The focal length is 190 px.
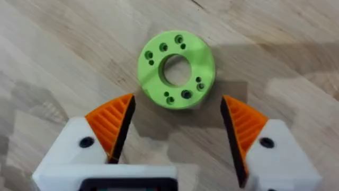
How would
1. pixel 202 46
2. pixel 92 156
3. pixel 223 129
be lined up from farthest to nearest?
pixel 223 129 → pixel 202 46 → pixel 92 156

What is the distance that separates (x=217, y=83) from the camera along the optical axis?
22.6 cm

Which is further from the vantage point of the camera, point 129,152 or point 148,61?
point 129,152

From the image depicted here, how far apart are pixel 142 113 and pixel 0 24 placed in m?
0.24

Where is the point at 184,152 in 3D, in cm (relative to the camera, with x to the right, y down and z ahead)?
(1.5, 7.7, 24.7)

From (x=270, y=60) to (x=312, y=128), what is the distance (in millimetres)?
89

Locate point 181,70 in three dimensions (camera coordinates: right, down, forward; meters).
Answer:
(0.011, -0.026, 0.231)

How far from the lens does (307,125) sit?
21.5 centimetres

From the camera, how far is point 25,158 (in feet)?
0.98

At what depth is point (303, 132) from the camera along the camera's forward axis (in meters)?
0.22

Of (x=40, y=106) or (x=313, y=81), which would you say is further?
(x=40, y=106)

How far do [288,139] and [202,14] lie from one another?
15.2 centimetres

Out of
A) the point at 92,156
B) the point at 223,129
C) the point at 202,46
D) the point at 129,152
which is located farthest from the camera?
the point at 129,152

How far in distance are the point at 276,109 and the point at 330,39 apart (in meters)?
0.09

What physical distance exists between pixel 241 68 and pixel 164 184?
0.16 m

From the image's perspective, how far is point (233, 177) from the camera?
240 millimetres

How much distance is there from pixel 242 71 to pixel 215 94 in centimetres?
3.9

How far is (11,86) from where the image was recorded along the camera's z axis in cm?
28.2

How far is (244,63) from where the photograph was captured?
0.22 metres

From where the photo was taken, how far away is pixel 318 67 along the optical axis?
0.672ft

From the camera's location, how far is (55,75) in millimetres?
265

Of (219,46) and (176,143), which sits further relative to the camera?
(176,143)

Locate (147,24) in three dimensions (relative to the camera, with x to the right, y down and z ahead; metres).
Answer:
(-0.029, -0.082, 0.232)
